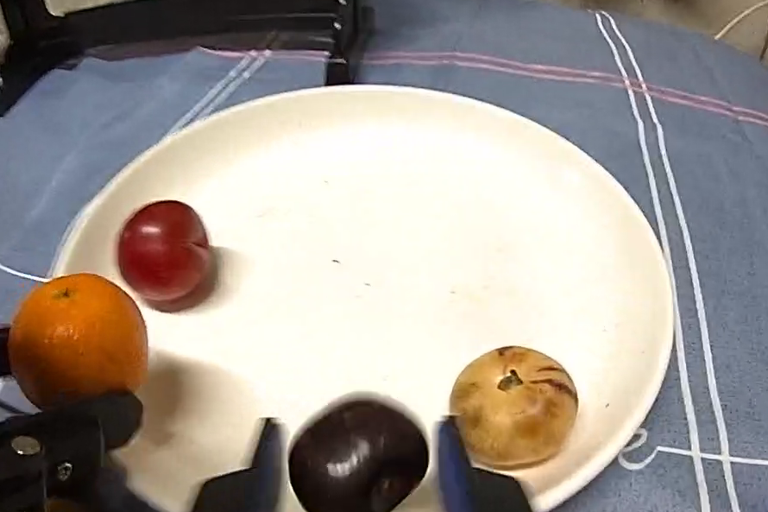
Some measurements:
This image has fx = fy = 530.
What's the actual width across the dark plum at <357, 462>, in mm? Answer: About 31 millimetres, judging by the image.
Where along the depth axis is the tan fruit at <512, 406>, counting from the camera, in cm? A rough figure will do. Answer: Somewhere near 15 centimetres.
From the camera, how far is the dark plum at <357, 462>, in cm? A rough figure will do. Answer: 11 centimetres from the camera.
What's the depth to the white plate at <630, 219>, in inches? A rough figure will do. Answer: 8 inches.
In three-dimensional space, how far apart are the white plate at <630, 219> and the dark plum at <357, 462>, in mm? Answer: Just about 174 millimetres.
